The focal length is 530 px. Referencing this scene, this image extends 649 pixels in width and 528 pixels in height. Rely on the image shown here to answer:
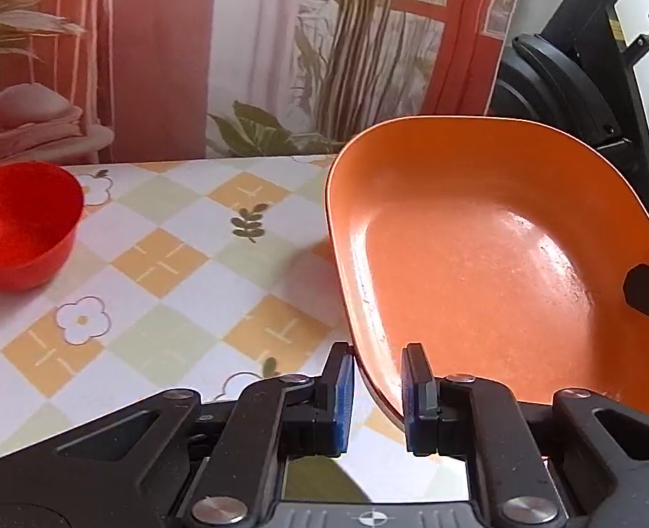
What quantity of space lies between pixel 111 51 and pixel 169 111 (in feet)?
0.35

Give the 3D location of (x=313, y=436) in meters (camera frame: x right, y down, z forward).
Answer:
(-0.003, 0.034, 0.101)

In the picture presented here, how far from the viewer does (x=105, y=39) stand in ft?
1.60

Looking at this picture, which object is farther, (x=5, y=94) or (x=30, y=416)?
(x=5, y=94)

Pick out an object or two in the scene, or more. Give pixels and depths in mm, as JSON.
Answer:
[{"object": "orange plate", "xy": [475, 275], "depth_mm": 203}, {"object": "red bowl", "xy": [10, 225], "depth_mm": 380}, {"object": "checked floral cloth", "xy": [172, 261], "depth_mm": 403}]

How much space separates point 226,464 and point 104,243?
37.1 cm

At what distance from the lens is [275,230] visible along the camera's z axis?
446 mm

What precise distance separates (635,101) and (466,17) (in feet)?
0.87

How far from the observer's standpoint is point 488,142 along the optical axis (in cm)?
22.3

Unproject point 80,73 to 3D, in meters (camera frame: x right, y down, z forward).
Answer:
(-0.273, -0.202, 0.507)

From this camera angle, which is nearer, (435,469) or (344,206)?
(344,206)

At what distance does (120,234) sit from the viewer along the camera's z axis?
413 millimetres

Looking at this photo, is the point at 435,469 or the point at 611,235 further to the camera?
the point at 435,469

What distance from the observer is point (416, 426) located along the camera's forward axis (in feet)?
0.34

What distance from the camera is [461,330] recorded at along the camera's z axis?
7.43 inches

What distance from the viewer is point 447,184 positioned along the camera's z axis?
22.3 centimetres

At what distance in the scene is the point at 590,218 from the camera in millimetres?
212

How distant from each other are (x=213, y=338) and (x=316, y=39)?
15.16 inches
